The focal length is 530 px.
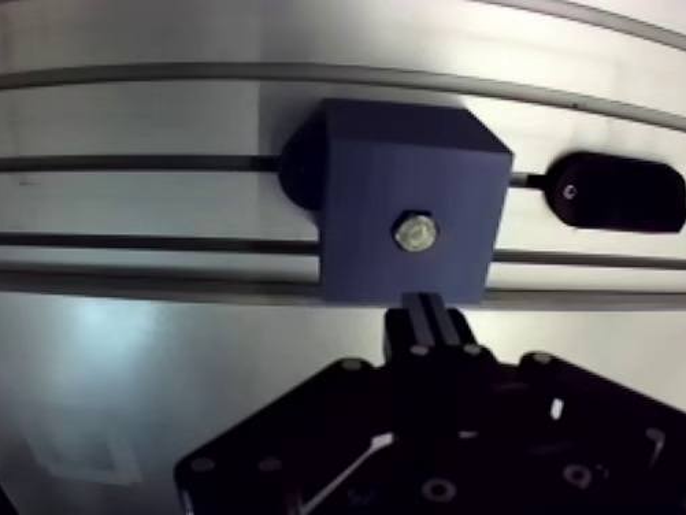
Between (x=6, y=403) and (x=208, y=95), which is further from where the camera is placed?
(x=6, y=403)

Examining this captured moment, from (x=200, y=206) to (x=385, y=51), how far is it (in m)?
0.129

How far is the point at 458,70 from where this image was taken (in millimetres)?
251

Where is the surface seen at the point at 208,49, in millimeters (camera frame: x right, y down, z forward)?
(-65, -102, 238)

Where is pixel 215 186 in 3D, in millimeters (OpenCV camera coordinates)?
(-69, -38, 277)

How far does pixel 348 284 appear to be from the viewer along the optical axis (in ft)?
0.752

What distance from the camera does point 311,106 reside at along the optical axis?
10.14 inches

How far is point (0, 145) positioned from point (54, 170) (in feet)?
0.125

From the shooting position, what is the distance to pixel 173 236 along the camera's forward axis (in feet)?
0.952

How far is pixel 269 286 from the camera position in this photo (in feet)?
1.019

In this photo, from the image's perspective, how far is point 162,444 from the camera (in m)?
0.367

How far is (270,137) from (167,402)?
7.85 inches

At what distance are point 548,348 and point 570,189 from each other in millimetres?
118

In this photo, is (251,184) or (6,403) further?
(6,403)

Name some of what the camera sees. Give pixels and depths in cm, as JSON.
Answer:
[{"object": "table", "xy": [92, 122], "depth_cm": 25.1}, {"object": "black oval fixture", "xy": [616, 192], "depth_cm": 26.7}, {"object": "dark blue block", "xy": [403, 165], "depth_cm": 20.3}]

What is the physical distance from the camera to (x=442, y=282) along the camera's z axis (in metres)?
0.232

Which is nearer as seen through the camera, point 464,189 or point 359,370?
point 359,370

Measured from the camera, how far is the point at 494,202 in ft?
0.698
